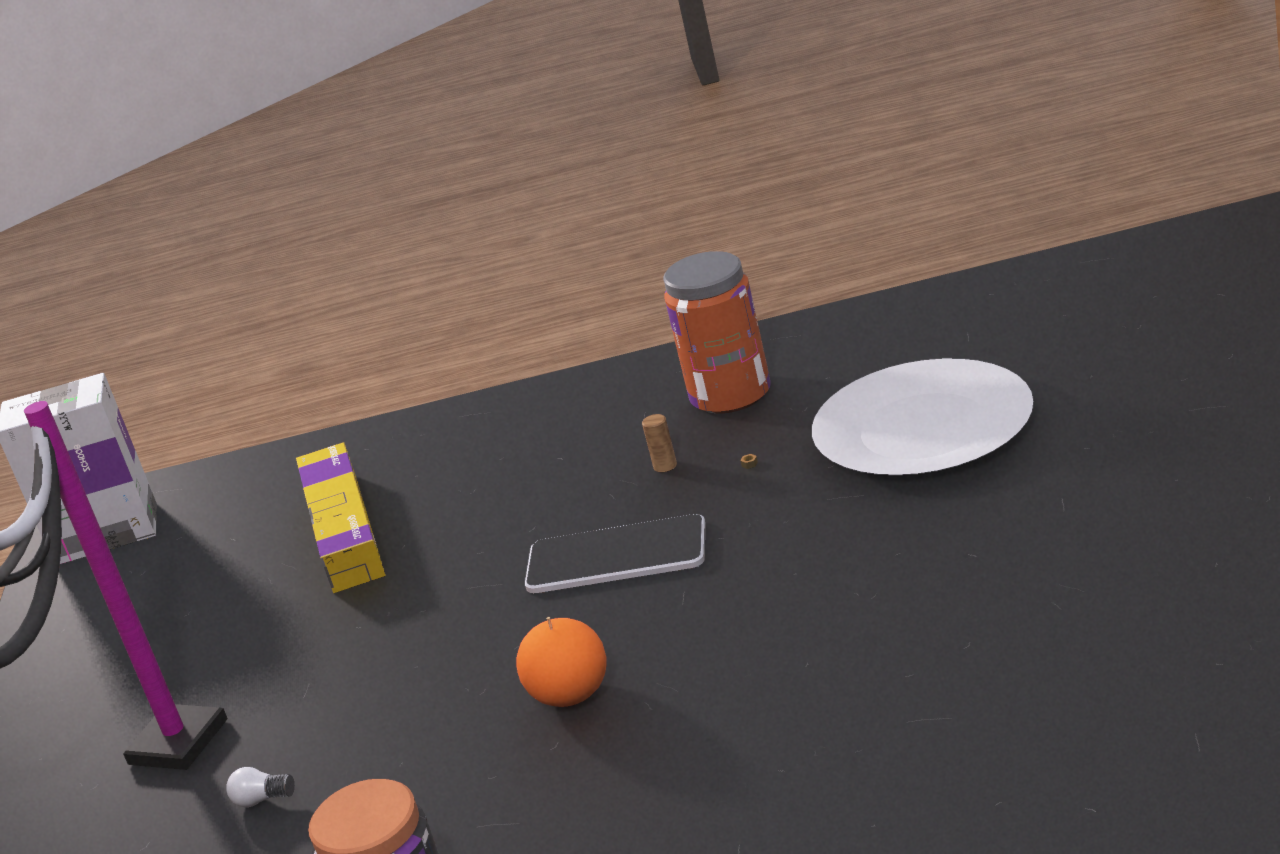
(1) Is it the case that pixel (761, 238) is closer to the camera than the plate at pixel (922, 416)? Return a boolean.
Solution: False
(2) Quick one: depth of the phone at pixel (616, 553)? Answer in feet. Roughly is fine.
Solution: 5
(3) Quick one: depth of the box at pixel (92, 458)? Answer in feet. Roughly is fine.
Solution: 6
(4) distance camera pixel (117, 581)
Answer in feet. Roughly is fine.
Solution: 5
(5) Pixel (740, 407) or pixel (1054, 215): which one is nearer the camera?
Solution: pixel (740, 407)
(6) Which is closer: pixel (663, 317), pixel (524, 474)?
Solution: pixel (524, 474)
